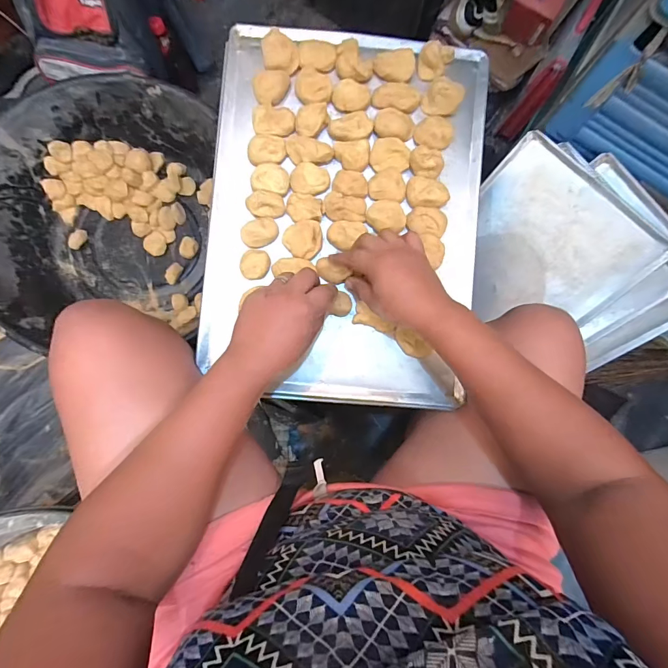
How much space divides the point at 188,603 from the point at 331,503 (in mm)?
151

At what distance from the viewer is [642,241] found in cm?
65.7

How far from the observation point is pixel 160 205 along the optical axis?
0.837m

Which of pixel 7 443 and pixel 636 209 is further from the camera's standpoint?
pixel 7 443

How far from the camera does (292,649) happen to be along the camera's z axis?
0.686ft

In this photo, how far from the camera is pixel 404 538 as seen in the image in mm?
304

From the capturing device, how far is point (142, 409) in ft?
1.179

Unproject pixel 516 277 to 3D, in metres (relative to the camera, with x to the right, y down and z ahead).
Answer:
(0.374, -0.116, 0.771)

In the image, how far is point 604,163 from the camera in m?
0.678

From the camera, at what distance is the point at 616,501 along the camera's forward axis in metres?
0.283

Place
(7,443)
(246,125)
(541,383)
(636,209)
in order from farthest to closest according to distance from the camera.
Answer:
1. (7,443)
2. (636,209)
3. (246,125)
4. (541,383)

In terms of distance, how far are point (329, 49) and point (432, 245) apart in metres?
0.274

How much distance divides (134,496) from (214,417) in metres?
0.082

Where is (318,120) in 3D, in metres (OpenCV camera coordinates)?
(-0.019, -0.259, 0.455)

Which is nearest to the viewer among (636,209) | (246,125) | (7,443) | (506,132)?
(246,125)

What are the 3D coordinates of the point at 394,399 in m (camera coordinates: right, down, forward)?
(0.075, 0.080, 0.460)

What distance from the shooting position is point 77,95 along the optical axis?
2.403ft

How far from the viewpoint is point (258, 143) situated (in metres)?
0.453

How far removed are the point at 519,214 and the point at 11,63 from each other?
1123mm

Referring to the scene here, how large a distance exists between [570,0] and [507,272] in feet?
1.744

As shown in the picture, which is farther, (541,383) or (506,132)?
(506,132)

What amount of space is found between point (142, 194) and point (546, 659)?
0.973 metres

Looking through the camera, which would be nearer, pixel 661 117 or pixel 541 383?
pixel 541 383
